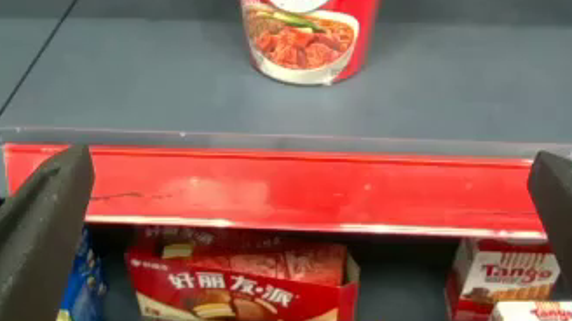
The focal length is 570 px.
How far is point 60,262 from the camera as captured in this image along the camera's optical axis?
103 millimetres

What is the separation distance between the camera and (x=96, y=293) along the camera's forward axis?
0.616m

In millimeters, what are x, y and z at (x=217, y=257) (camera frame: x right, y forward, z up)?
(-74, 609, -102)

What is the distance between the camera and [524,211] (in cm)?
29.4

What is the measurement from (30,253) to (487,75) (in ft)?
0.996

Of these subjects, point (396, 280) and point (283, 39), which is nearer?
point (283, 39)

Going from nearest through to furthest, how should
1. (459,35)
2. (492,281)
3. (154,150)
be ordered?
(154,150), (459,35), (492,281)

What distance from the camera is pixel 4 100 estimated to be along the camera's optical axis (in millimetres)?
321

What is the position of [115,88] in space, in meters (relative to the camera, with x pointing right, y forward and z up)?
(-0.098, 0.329, 0.042)

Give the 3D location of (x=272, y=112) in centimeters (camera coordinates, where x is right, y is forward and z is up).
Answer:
(-0.7, 31.1, 2.6)

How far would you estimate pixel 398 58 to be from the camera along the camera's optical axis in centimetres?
35.6

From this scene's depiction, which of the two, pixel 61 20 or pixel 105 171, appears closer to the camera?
pixel 105 171

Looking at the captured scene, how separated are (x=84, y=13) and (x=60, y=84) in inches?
3.54

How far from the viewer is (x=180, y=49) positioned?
363mm

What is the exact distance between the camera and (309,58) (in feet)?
1.042

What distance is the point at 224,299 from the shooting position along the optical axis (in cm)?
62.6

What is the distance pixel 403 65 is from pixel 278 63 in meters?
0.079

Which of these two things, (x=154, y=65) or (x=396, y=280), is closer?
(x=154, y=65)

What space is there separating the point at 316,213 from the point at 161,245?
0.363 m

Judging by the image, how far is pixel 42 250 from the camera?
9.6 centimetres

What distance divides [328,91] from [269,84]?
0.113 ft

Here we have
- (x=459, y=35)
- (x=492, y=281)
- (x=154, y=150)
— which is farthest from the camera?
(x=492, y=281)

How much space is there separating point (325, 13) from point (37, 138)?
6.50 inches
